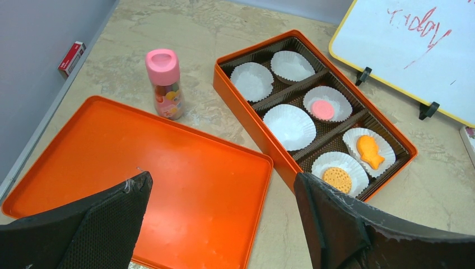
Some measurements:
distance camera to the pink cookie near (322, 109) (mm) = 447
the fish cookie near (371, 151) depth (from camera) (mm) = 416
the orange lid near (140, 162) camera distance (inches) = 14
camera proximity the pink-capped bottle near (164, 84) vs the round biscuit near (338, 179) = pink-capped bottle
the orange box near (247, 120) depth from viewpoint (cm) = 40
